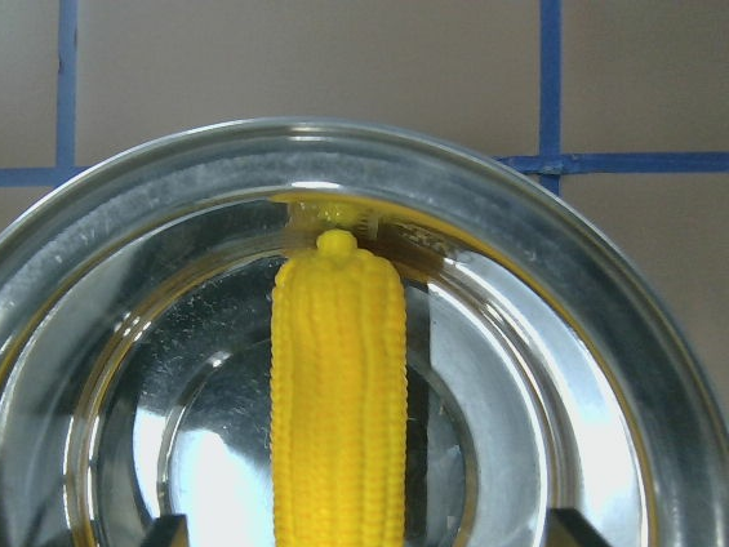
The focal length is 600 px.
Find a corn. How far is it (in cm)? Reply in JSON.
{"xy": [337, 329], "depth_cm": 20.3}
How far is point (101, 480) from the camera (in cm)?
24.7
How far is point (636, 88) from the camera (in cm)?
28.5
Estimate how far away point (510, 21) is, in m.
0.290
